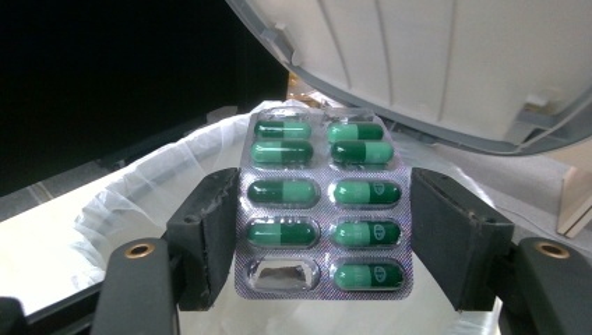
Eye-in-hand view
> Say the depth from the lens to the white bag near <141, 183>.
17.7 cm.
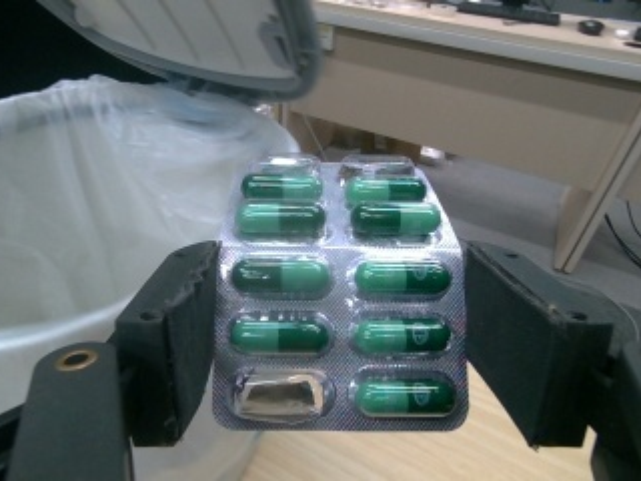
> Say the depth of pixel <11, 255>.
26.3 cm.
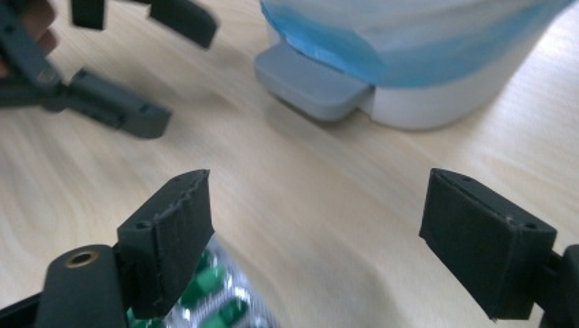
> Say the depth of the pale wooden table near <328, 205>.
15.6 cm.
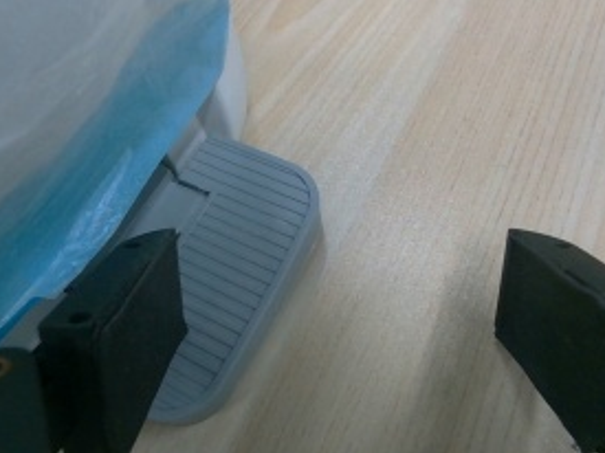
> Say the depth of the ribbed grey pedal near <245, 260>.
11.5 cm.
